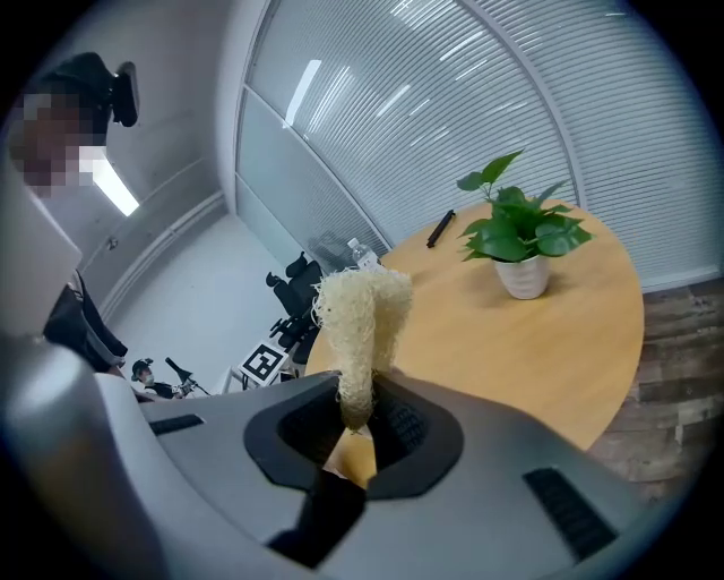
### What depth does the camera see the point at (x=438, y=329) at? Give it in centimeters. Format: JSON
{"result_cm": 34}

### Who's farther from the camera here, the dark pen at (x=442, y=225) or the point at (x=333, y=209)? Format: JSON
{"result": "point at (x=333, y=209)"}

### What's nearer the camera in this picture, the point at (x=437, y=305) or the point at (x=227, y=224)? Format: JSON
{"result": "point at (x=437, y=305)"}

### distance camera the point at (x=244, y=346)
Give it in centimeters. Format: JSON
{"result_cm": 245}

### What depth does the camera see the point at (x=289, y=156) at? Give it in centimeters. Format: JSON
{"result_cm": 108}

